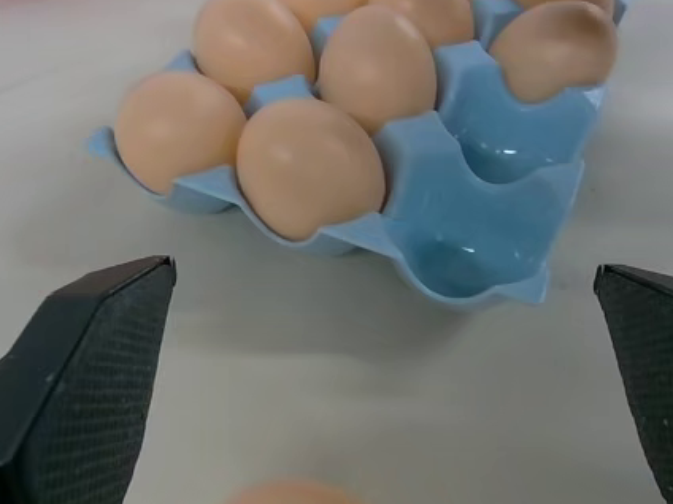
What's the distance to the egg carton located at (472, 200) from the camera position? Roughly 17.8 centimetres.
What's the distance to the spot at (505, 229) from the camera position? Roughly 17.3 centimetres.
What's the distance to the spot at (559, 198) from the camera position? Roughly 16.3 centimetres.
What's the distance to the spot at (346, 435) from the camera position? Roughly 14.4 centimetres.
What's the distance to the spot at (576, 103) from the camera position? Roughly 19.3 centimetres.
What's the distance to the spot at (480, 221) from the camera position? Roughly 17.8 centimetres.
